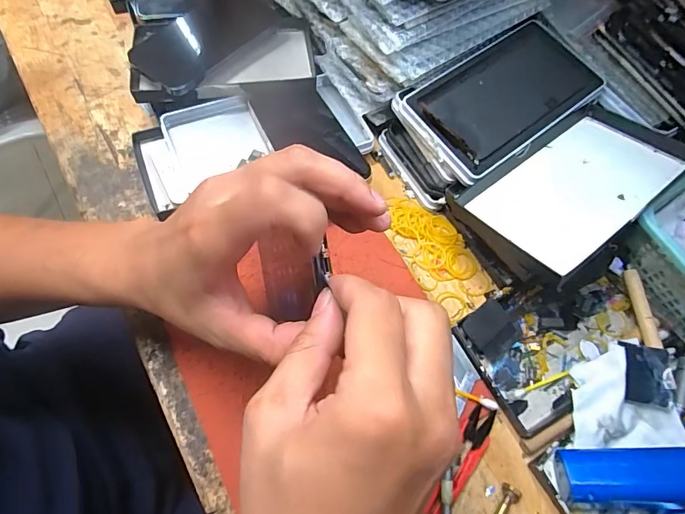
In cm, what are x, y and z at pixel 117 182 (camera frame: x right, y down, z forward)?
(-20.9, -6.9, 39.8)

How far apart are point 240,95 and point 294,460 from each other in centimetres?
36.4

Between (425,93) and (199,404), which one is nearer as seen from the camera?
(199,404)

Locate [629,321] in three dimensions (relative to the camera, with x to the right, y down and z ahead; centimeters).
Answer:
(24.8, 5.6, 37.0)

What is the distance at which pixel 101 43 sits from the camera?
0.477 m

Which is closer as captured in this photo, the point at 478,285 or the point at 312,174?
the point at 312,174

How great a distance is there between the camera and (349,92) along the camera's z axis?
423 millimetres

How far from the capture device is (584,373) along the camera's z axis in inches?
13.21

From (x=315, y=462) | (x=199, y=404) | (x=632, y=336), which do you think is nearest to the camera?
(x=315, y=462)

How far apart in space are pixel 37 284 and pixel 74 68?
1.004ft

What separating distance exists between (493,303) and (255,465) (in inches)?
9.97

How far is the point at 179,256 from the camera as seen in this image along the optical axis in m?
0.217

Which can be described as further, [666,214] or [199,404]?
[666,214]

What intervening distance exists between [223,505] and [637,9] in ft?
1.713

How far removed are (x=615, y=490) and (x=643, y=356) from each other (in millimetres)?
108

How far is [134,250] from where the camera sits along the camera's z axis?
24.8 cm

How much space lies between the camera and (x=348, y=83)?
17.04 inches

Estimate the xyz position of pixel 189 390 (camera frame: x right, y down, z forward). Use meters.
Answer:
(-0.115, 0.101, 0.322)

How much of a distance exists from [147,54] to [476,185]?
33.0cm

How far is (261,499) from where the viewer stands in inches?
6.06

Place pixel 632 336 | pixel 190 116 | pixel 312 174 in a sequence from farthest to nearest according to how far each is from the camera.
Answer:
pixel 190 116 → pixel 632 336 → pixel 312 174

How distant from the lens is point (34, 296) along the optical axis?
10.62 inches

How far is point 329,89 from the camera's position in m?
0.460
